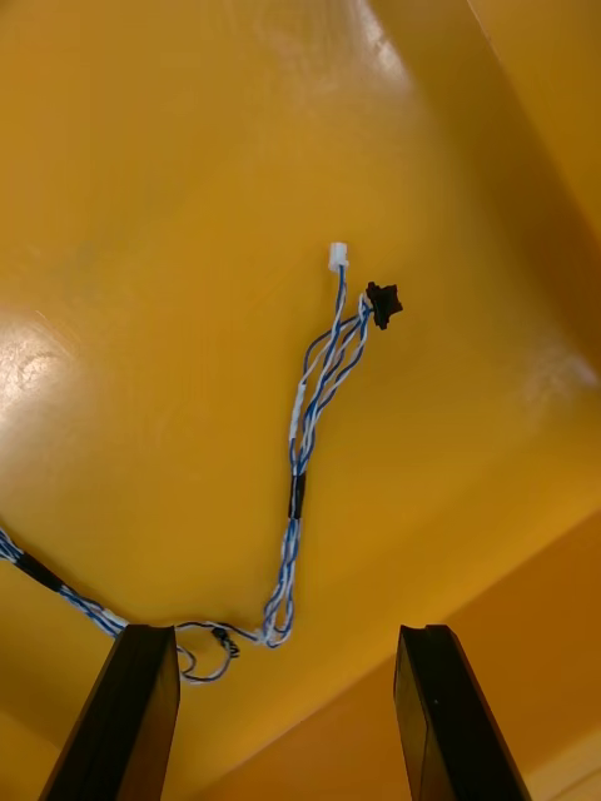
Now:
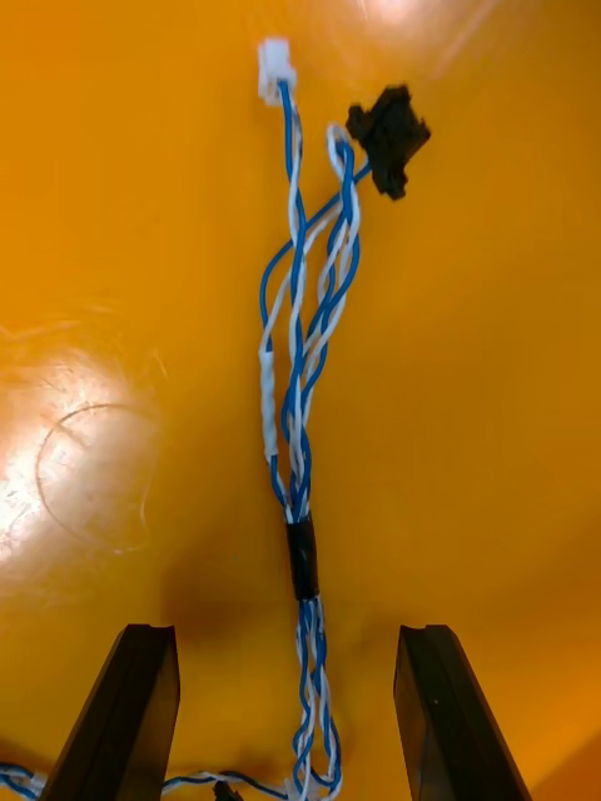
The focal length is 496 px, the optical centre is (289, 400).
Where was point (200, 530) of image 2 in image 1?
[244, 472]
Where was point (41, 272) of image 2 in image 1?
[197, 323]
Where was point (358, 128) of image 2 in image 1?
[371, 293]
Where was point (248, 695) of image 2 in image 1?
[245, 574]
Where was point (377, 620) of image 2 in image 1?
[327, 539]
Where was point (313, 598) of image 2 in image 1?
[298, 519]
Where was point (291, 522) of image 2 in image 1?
[295, 474]
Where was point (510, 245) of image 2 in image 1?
[430, 355]
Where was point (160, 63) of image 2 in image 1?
[284, 238]
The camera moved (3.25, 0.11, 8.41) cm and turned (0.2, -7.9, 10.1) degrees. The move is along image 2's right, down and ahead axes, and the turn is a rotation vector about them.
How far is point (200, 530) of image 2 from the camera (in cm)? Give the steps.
Same point in image 1: (244, 472)
Lens distortion: small
Without the rotation = (244, 472) rotated by (-0.2, 7.9, -10.1) degrees = (326, 474)
Parallax in x = 326 - 200 = 126 px
Pixels from centre = 326 - 289 = 37 px
Depth = (focal length * move right - pixels from centre * move ahead) / parallax = (496 * 3.25 - 37 * 8.41) / 126 = (1612 - 311.17) / 126 = 1300.83 / 126 = 10.3 cm
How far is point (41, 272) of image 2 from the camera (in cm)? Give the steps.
Same point in image 1: (197, 323)
Lens distortion: small
Without the rotation = (197, 323) rotated by (-0.2, 7.9, -10.1) degrees = (254, 337)
Parallax in x = 254 - 41 = 213 px
Pixels from centre = 254 - 289 = -35 px
Depth = (focal length * move right - pixels from centre * move ahead) / parallax = (496 * 3.25 - (-35) * 8.41) / 213 = (1612 - (-294.35)) / 213 = 1906.35 / 213 = 8.9 cm
